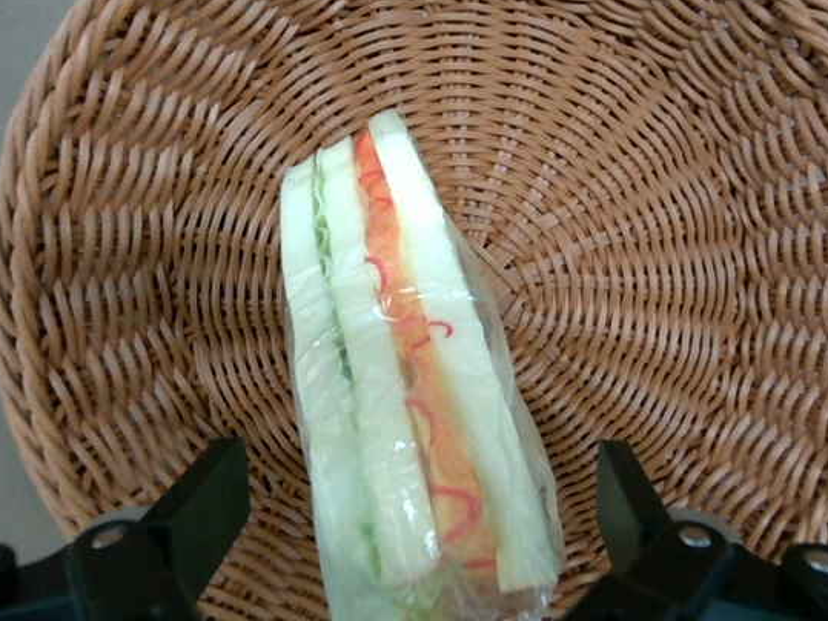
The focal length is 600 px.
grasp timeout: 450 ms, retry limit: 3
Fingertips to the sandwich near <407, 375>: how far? 1.3 inches.
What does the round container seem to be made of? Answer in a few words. Woven wicker or rattan
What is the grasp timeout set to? The grasp timeout is set to 450 ms.
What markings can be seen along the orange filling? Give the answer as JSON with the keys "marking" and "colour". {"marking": "squiggly curved lines", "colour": "red"}
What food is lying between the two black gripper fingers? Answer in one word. Sandwich
